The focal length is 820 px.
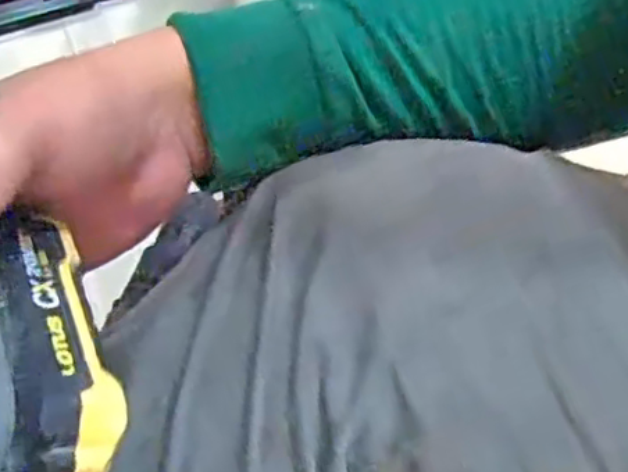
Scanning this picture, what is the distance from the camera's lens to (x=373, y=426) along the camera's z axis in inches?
12.05

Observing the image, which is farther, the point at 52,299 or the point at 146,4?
the point at 146,4

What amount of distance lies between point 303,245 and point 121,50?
102 mm

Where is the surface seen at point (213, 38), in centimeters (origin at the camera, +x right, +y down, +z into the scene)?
(-4.0, -7.8, 32.2)

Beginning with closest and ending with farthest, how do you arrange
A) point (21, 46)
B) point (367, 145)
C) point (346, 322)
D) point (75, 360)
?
point (75, 360) < point (346, 322) < point (367, 145) < point (21, 46)

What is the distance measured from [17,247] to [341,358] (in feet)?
0.405

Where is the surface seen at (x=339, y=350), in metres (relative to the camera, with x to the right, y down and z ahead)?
(0.009, 0.042, 0.306)

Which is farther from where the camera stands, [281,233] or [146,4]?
[146,4]

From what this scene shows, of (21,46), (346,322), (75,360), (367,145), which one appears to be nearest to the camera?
(75,360)

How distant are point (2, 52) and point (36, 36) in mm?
30

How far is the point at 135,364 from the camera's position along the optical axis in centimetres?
32.8

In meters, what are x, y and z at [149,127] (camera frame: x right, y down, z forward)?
(-0.062, -0.041, 0.307)

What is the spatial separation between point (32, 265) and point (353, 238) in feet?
0.385

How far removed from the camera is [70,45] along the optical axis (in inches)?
25.83

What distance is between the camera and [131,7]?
670 mm

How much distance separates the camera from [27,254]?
274 mm

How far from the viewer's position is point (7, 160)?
25.1 cm

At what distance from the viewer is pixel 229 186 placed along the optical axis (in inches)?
13.12

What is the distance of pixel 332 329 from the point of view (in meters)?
0.306

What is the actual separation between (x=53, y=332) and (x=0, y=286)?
2.8 centimetres

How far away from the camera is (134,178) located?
0.310m

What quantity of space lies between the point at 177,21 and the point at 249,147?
0.189ft

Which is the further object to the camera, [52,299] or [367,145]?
[367,145]
